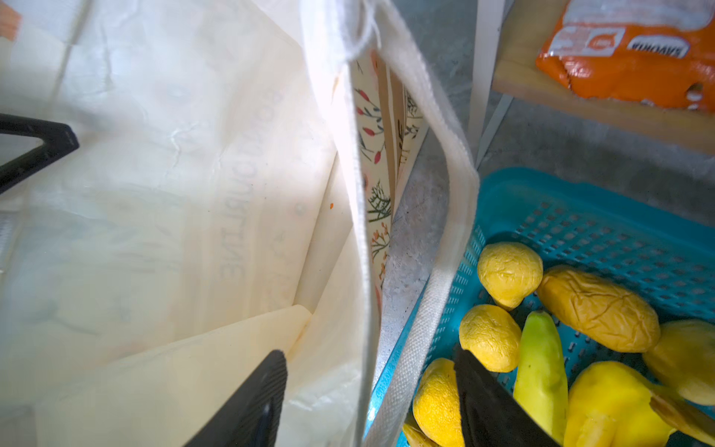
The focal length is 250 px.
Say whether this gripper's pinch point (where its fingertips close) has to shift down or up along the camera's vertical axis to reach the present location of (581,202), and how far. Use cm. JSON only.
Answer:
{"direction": "up", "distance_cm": 6.2}

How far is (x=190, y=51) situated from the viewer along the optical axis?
0.638 ft

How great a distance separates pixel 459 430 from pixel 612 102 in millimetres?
164

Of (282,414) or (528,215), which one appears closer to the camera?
(282,414)

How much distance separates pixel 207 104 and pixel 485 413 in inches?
10.99

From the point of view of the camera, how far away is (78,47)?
0.156 metres

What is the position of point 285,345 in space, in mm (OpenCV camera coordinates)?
(-94, 135, 289)

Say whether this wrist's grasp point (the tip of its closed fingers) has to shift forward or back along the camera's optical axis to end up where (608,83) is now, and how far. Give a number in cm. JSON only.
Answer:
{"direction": "forward", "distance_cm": 3.4}

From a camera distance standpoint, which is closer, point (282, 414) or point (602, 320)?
point (282, 414)

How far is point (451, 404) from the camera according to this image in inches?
2.82

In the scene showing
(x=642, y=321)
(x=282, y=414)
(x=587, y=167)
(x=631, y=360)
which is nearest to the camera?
(x=282, y=414)

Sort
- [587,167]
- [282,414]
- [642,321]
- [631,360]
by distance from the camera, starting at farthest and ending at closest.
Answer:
[587,167] → [631,360] → [642,321] → [282,414]

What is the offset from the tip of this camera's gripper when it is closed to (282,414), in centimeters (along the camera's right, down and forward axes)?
(-5.5, 7.0, 7.1)

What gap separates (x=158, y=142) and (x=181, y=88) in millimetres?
52

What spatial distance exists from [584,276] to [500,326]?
0.081 metres

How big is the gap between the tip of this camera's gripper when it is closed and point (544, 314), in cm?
18.1

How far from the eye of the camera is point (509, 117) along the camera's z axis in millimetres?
303

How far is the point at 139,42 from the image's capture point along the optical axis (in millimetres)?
172

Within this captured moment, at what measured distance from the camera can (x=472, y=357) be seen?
0.264ft

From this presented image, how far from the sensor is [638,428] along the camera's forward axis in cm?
19.7

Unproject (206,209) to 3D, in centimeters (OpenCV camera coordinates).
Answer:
(-17.3, -1.1, 26.9)

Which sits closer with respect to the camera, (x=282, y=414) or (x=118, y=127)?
(x=282, y=414)

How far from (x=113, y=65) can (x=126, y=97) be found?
0.074 ft

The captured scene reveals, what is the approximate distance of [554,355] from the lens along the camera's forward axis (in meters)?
0.185

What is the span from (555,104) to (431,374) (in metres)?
0.228

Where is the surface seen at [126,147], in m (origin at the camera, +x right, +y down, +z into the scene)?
(-0.202, -0.057, 0.211)

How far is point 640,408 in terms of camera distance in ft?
0.634
